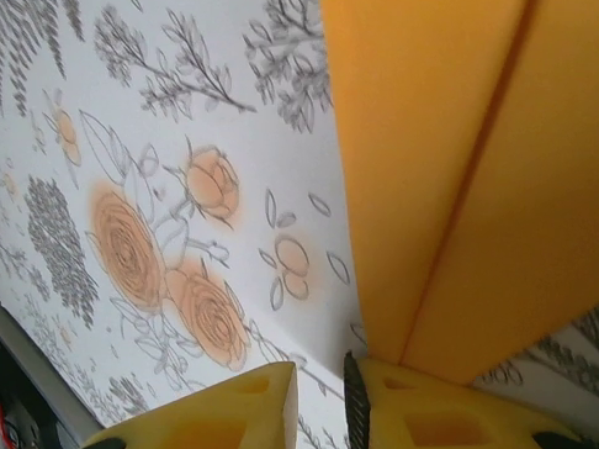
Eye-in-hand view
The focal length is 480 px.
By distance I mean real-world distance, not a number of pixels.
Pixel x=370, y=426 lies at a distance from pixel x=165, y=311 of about 8.9cm.
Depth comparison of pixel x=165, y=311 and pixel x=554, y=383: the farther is pixel x=165, y=311.
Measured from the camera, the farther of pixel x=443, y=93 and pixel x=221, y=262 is pixel x=221, y=262.
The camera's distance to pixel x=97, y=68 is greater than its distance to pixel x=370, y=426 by 5.6cm.
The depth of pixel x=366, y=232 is 8.1cm.
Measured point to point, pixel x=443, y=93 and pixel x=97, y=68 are 9.9cm apart.
